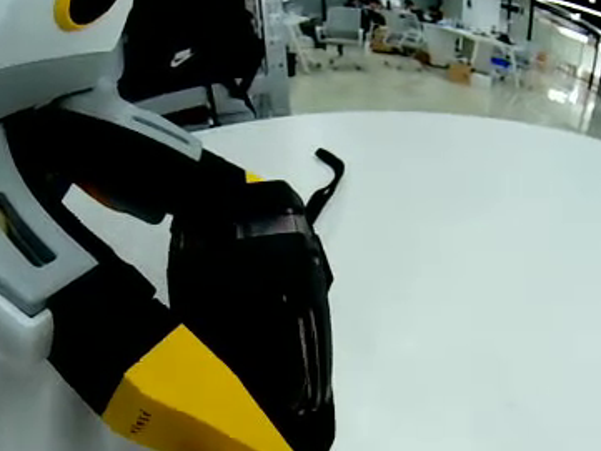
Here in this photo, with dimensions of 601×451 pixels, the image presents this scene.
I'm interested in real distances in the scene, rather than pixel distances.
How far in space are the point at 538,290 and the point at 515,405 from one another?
0.277 feet

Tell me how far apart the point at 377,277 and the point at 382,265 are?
0.033ft

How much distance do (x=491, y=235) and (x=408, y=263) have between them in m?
0.07

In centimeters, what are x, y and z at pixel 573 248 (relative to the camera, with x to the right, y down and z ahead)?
(20.7, 0.4, 21.0)

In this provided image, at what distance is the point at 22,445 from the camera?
111mm

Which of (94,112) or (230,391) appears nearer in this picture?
(230,391)

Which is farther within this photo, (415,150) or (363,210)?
(415,150)

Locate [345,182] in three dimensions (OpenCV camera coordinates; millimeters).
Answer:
(35, -34, 273)

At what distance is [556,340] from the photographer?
150 millimetres

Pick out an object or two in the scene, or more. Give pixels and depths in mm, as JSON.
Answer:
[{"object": "tape measure", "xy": [258, 293], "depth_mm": 81}]

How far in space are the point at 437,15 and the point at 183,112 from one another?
465.6 centimetres

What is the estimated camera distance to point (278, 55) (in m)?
0.85

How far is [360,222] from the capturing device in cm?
23.0

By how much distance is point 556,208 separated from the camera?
0.25 meters

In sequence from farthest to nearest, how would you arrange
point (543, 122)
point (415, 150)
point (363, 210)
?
point (543, 122)
point (415, 150)
point (363, 210)

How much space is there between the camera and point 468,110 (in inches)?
109.33

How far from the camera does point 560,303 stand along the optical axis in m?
0.17

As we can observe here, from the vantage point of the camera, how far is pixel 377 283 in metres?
0.19
